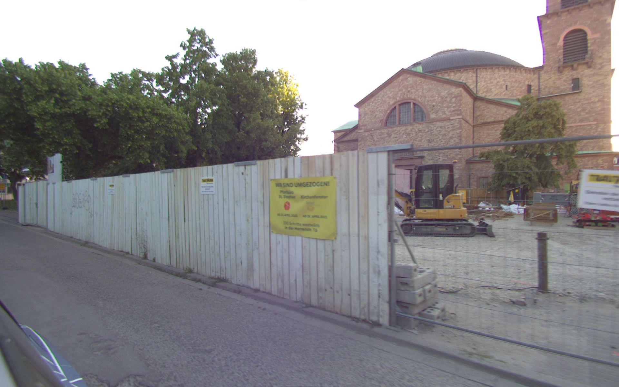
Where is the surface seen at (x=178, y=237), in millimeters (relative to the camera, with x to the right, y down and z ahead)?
(-2532, 880, 6466)

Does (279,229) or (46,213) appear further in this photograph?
(46,213)

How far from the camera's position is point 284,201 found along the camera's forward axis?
457 cm

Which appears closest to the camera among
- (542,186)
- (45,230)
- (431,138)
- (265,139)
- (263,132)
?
(45,230)

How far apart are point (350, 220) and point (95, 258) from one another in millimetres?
7392

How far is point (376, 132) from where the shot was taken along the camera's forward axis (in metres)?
51.0

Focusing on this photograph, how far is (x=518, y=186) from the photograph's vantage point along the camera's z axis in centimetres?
3475

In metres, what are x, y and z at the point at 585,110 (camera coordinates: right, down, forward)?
(40.68, -11.52, 46.58)

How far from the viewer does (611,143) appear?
4477cm

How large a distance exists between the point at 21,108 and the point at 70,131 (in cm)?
285

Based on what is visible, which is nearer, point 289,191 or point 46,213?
point 289,191

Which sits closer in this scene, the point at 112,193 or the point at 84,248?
the point at 112,193

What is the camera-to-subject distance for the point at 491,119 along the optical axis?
4679cm

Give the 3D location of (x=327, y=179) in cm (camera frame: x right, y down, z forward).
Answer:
(29, -16, 411)

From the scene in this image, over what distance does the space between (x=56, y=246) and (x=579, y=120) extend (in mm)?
61710

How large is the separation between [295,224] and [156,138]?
17.6 metres

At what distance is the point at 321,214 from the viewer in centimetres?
417

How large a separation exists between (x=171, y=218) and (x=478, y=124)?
1991 inches

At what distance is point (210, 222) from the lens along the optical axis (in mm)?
5779

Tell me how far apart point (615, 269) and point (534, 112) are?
31237 millimetres

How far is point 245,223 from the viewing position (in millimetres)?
5191

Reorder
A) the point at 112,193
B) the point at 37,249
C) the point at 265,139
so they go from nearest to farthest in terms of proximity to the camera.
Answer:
the point at 112,193
the point at 37,249
the point at 265,139

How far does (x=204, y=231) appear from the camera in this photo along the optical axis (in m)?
5.89
